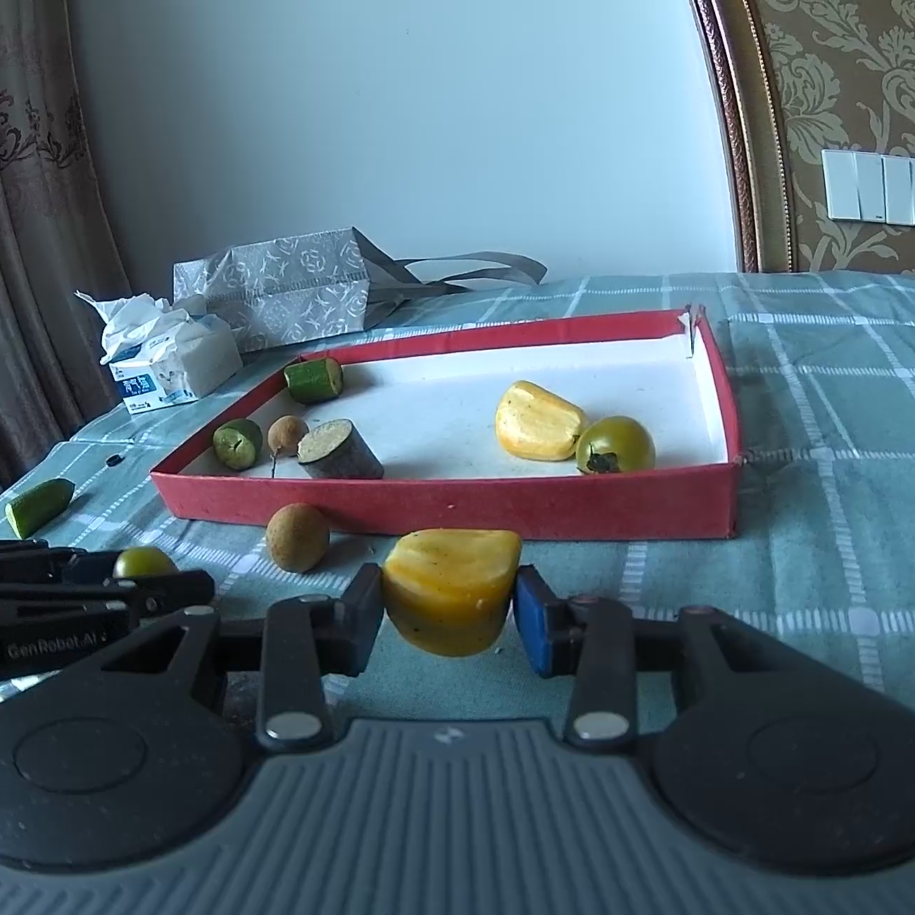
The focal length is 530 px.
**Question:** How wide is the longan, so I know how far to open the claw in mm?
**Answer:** 30 millimeters

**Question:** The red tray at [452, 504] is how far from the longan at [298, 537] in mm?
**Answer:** 70 millimeters

